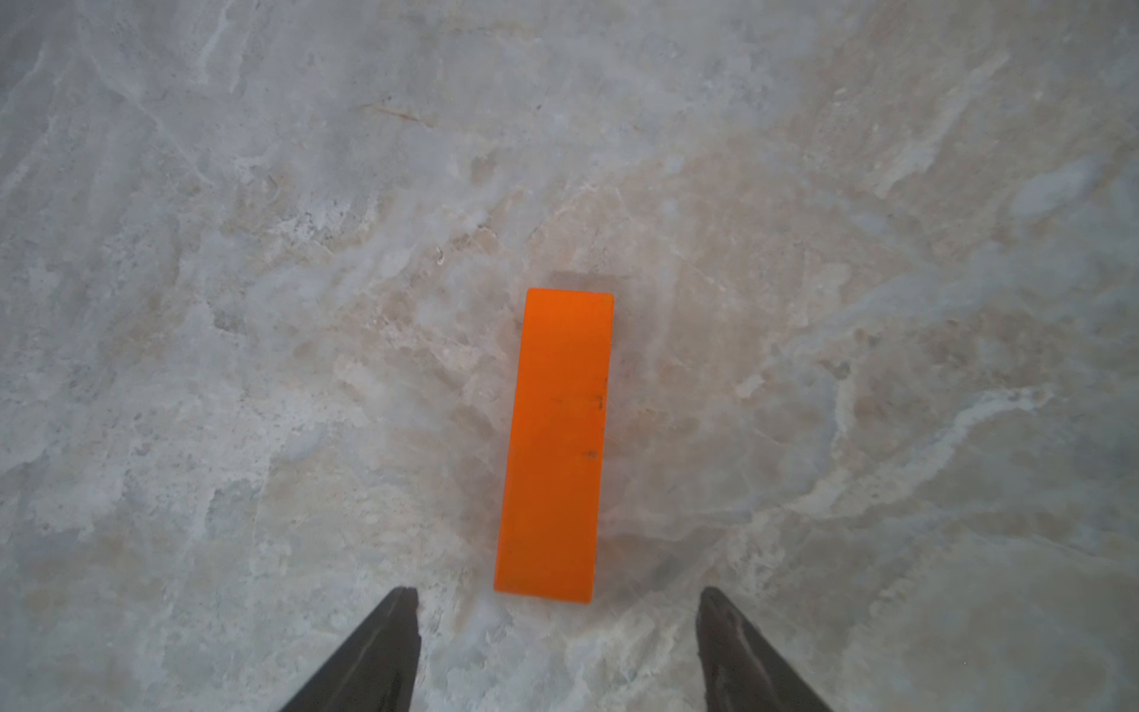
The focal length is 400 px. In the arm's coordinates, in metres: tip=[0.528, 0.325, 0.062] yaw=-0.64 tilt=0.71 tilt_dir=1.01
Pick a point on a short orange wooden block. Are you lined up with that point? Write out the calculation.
Short orange wooden block: pixel (554, 444)
Going straight down, the gripper lands at: (559, 582)
Gap right in the image ≈ -0.002 m
Gap up in the image ≈ 0.038 m
Image right, in the arm's axes = (cos(yaw), sin(yaw)) = (cos(-0.64), sin(-0.64)) = (0.802, -0.597)
Image up, in the arm's axes = (-sin(yaw), cos(yaw)) = (0.597, 0.802)
Move = gap right × image right + gap up × image up = -0.002 × (0.802, -0.597) + 0.038 × (0.597, 0.802) = (0.021, 0.032) m
Goal = tip + move = (0.528, 0.325) + (0.021, 0.032) = (0.549, 0.357) m
Length of the move = √(0.021² + 0.032²) = 0.038 m
Lined up (within 0.02 m)? 0.038 ≥ 0.02, so no
